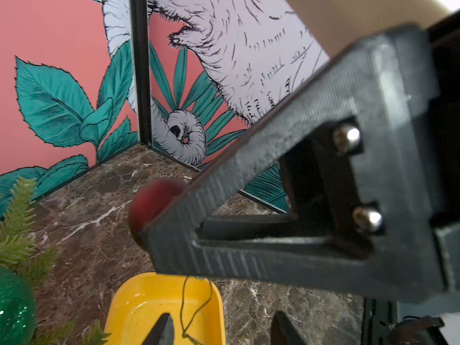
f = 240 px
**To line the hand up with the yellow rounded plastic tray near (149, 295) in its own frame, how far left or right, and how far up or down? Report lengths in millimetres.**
You'd move 123 millimetres to the left and 254 millimetres down.

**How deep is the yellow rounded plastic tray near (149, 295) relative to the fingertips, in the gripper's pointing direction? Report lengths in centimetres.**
22.8 centimetres ahead.

